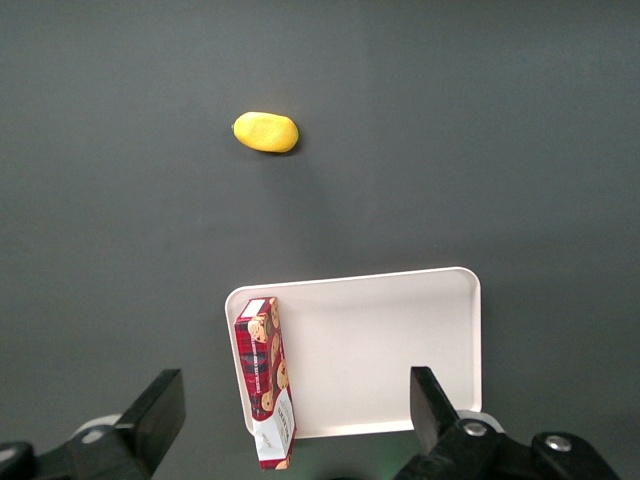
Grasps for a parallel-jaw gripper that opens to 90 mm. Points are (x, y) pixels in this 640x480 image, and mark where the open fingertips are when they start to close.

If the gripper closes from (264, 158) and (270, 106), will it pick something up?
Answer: Yes

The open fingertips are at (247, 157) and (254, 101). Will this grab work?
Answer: Yes

